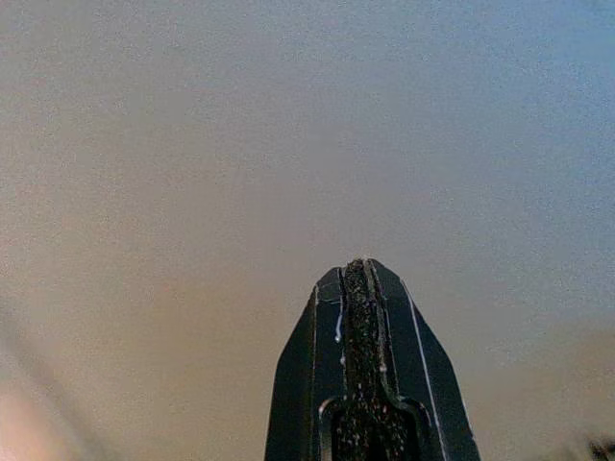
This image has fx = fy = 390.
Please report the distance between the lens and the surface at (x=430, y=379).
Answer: 6.8 centimetres
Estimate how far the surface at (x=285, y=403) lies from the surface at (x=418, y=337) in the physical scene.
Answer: 2.7 centimetres
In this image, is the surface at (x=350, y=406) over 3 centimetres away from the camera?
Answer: yes
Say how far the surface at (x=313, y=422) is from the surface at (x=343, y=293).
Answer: 3.0 centimetres
